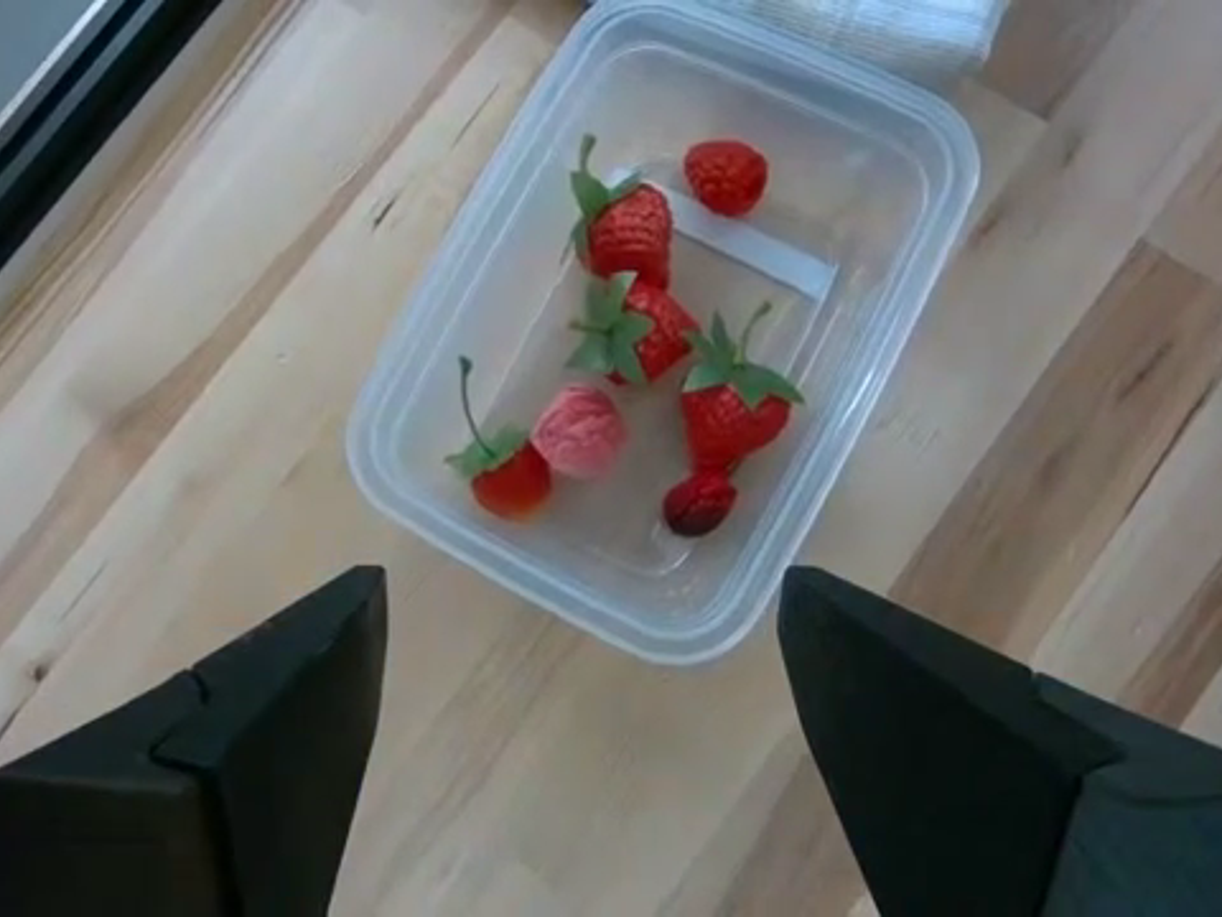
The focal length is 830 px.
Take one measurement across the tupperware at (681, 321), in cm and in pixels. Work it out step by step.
Physical size ~ 12.4 cm
Edge pixels: (463, 206), (864, 418)
Apparent size = sqrt((864 - 463)**2 + (418 - 206)**2) = 454 px
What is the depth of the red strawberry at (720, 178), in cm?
26.3
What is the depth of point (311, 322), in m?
0.29
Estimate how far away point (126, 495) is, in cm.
28.6
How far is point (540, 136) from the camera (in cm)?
24.0
